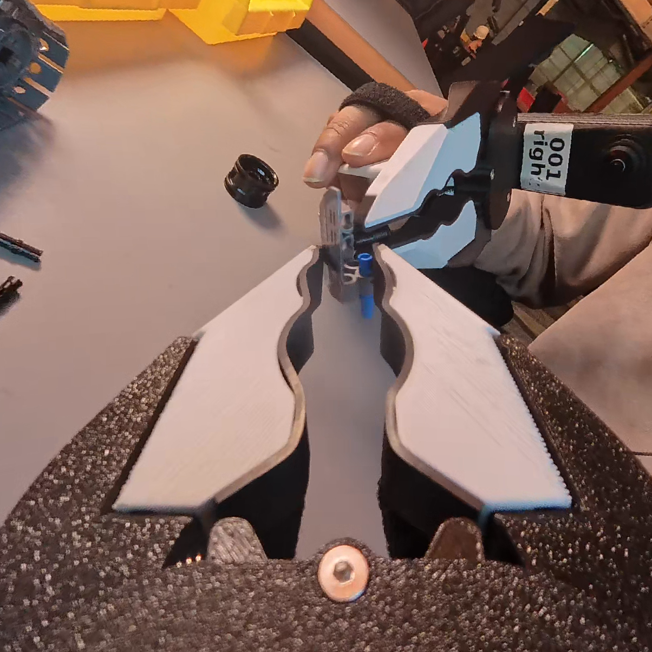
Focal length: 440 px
Could you estimate how much farther the black wheel hub at (251, 180) is from the camera than the spot at (119, 480)?
A) 11.8 centimeters
B) 20.8 centimeters
C) 36.4 centimeters
D) 6.8 centimeters
B
Could you estimate how much farther the grey table at (151, 137) is from the camera than the spot at (98, 440)?
A) 185.2 centimeters
B) 19.4 centimeters
C) 41.1 centimeters
D) 87.3 centimeters
B
Could you estimate how much farther the spot at (30, 25) is from the camera than the spot at (26, 356)?
A) 6.9 centimeters
B) 4.6 centimeters
C) 3.1 centimeters
D) 2.1 centimeters
C
Could you estimate how much farther the spot at (612, 248) is from the camera than the spot at (436, 151)?
A) 5.2 centimeters
B) 20.0 centimeters
C) 10.2 centimeters
B
Please tell me the depth of the spot at (619, 350) as seen from the camera.
A) 14.1 centimeters
B) 28.7 centimeters
B
Estimate the true distance between the black wheel hub at (251, 180) and the grey table at (151, 137).
A) 3.8 centimeters
B) 6.4 centimeters
C) 10.9 centimeters
B
How far apart are the spot at (436, 151) and the spot at (26, 356) in real space, point to point?
A) 17.0 centimeters
B) 36.2 centimeters
C) 7.9 centimeters
D) 3.7 centimeters
A
